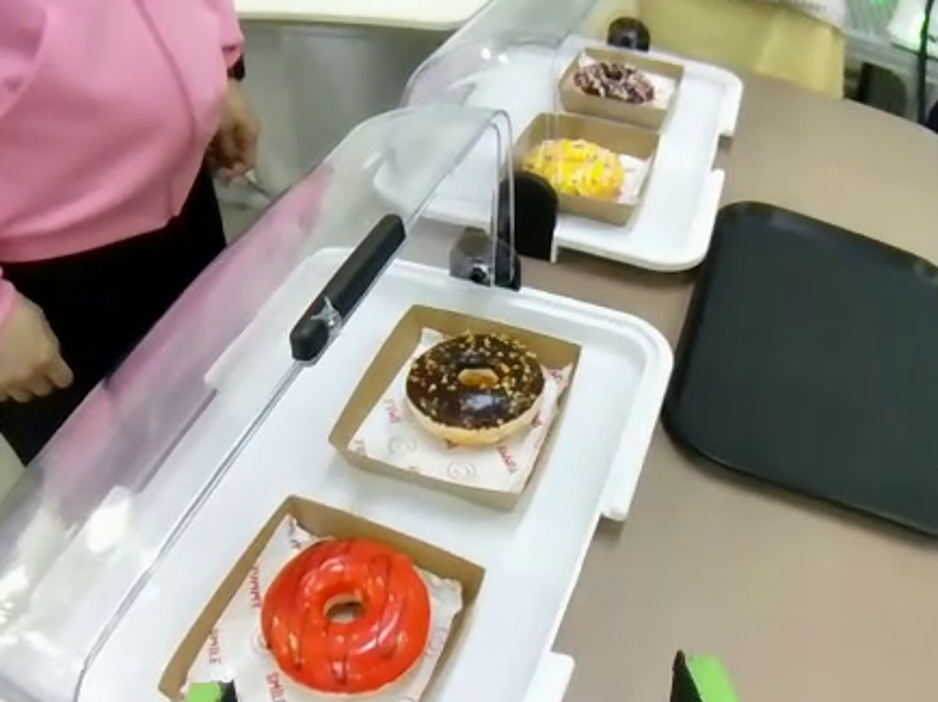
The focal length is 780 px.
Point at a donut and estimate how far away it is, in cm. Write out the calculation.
Position in the image: (344, 608)
Endpoints: (262, 616), (429, 616)
Apparent span = 429 - 262 = 167 px
Real span ≈ 9.0 cm
Distance = focal length · real span / apparent span = 780 · 9.0 / 167 = 42.0 cm
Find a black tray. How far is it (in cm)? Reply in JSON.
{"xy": [824, 376], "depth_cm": 55.6}
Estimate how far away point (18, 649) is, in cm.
26.4
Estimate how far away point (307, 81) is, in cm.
166.9
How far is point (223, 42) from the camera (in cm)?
74.2
